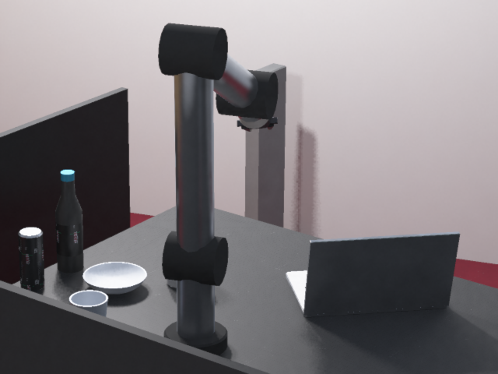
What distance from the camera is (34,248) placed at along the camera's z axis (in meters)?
3.593

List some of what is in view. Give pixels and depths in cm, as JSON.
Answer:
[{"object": "bottle", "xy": [68, 227], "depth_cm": 368.7}, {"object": "laptop", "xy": [377, 274], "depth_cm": 348.3}]

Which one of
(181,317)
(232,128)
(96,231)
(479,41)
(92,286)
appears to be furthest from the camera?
(232,128)

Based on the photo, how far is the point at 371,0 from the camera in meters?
5.649

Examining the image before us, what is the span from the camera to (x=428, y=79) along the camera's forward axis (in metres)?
5.680

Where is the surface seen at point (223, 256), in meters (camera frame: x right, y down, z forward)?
(-0.051, 0.139, 3.322)

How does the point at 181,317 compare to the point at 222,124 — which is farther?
the point at 222,124

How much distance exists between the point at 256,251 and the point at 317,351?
1.709 ft

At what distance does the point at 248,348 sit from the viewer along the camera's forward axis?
11.114 feet

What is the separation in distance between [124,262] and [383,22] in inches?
87.24

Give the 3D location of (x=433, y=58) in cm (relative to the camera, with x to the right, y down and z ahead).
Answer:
(62.7, -43.9, 564.8)

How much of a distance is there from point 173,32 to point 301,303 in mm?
740

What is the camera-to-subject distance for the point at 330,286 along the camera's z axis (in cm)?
348.2

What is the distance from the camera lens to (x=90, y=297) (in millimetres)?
3382

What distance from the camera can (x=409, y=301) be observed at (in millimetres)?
3542

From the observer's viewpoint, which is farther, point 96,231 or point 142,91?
point 142,91

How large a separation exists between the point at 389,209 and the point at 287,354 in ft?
8.455

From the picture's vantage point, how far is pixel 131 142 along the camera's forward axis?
6.144 metres
